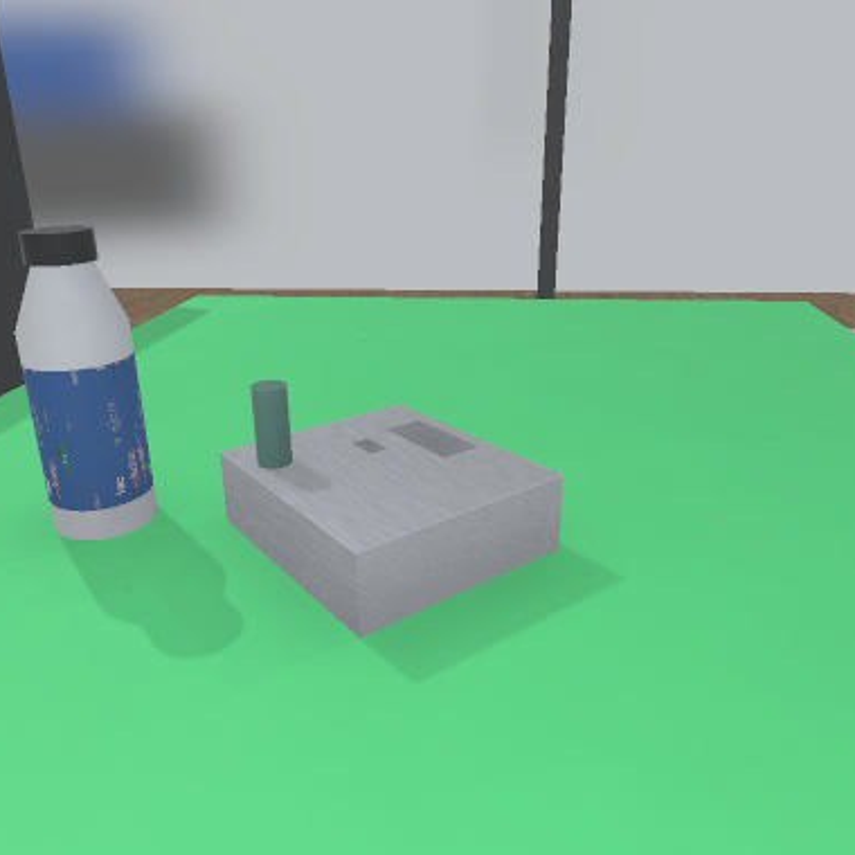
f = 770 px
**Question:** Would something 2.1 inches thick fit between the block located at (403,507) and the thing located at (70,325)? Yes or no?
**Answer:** No

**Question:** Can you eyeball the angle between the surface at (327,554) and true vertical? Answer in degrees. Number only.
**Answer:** 0

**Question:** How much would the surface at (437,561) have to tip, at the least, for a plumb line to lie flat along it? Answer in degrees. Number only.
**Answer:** 0

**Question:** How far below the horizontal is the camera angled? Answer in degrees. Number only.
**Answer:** 21

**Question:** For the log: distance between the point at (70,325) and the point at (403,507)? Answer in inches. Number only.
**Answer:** 6.2

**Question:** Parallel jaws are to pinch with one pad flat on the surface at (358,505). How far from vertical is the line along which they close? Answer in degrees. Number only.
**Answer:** 0

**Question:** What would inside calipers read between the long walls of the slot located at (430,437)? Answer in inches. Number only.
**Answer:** 0.8

